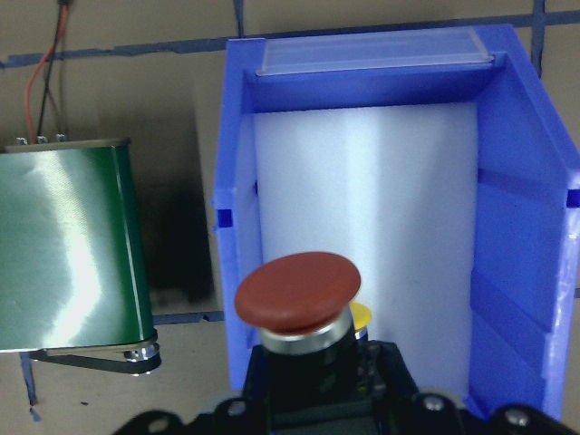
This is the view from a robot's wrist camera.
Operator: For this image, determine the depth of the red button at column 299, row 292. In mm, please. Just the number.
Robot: 133
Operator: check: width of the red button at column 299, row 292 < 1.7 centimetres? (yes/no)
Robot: No.
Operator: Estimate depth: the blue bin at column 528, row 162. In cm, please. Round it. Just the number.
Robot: 26
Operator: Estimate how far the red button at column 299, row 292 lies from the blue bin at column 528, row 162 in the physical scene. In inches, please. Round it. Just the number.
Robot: 8
